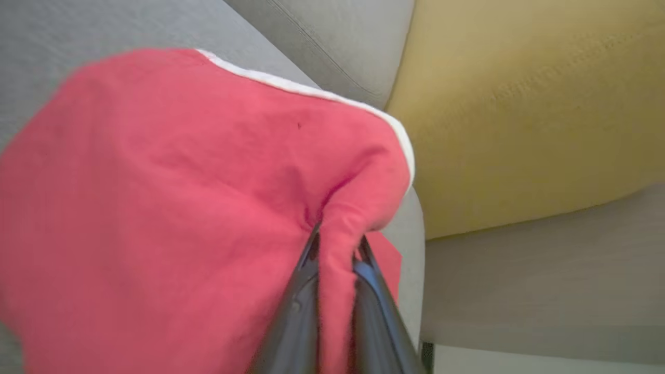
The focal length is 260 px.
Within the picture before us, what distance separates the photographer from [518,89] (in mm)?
324

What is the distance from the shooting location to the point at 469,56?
0.411m

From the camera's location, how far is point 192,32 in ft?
0.715

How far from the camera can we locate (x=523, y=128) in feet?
1.103

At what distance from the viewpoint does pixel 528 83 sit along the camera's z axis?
31.6 centimetres

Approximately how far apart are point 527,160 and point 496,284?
0.260 meters

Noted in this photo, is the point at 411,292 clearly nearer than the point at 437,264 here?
Yes

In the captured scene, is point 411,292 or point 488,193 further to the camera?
point 488,193

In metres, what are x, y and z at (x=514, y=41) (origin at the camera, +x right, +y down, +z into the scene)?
(0.259, -0.237, 0.353)

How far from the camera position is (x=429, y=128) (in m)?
0.412

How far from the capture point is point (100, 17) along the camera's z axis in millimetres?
167

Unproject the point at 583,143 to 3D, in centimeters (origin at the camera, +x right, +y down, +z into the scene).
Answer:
(33.1, -8.5, 32.5)

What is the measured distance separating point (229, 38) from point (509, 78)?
1.141ft

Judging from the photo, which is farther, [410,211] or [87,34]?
[410,211]

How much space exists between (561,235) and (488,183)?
0.192 m

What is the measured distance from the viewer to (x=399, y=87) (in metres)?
0.521

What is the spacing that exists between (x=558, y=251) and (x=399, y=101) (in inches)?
15.75
